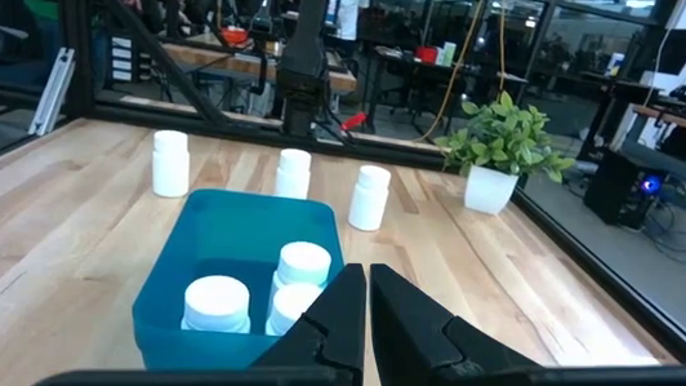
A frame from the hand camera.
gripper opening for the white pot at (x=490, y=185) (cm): 6.0
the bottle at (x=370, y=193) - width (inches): 1.5
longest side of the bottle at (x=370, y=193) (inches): 3.0
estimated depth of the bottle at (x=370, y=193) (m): 0.481
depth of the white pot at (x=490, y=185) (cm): 58.5
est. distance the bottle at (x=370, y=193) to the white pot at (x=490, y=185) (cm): 20.6
